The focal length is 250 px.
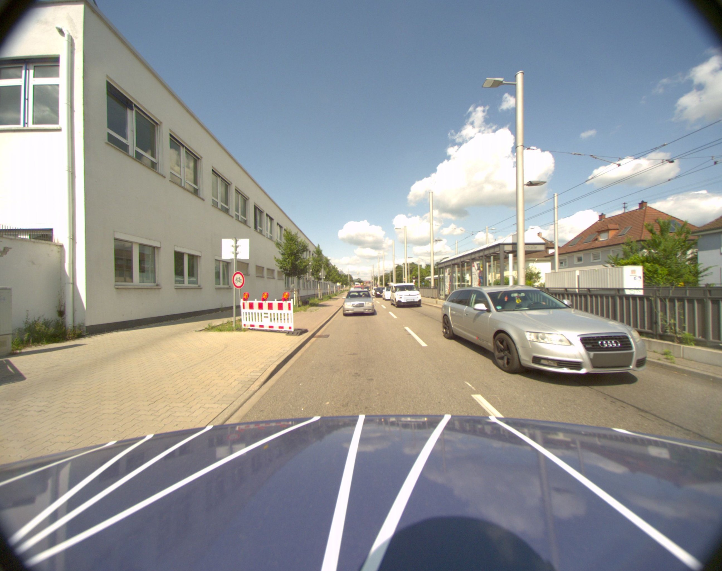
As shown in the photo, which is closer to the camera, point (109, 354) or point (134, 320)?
point (109, 354)

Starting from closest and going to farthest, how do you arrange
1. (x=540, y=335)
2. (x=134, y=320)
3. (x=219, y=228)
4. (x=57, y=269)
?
(x=540, y=335) → (x=57, y=269) → (x=134, y=320) → (x=219, y=228)

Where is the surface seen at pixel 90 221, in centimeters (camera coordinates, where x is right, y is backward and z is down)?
(-822, -766, -201)

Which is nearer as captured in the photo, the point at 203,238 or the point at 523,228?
the point at 523,228

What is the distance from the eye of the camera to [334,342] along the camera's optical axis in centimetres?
795

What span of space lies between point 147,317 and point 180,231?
4.18 m

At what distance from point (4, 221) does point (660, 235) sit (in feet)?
147

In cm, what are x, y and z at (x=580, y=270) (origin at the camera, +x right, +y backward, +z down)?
(3111, -3625, -255)

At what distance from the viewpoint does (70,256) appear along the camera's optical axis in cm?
740

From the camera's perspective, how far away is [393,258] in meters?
41.6

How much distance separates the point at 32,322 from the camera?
6.80 meters

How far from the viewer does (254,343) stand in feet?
24.0

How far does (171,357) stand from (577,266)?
47.3 metres

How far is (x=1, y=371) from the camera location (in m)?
4.82

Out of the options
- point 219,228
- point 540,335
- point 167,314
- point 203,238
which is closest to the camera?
point 540,335

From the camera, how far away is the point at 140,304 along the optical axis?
30.9 ft

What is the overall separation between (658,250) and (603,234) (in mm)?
12654

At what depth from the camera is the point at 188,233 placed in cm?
1212

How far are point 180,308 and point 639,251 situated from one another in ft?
135

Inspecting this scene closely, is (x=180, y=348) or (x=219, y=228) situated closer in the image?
(x=180, y=348)

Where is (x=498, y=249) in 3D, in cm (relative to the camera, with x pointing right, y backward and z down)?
(556, -1033, -156)

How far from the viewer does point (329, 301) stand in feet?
86.5

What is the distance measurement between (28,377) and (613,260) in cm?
3934
